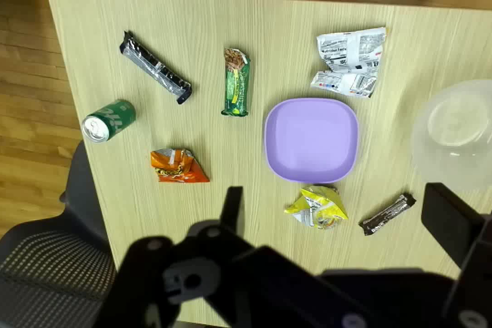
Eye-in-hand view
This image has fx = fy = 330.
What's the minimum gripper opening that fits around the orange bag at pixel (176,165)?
98 millimeters
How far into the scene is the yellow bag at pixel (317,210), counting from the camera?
683 millimeters
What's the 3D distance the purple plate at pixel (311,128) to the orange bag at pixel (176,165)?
294 millimeters
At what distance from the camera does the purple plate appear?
673 millimeters
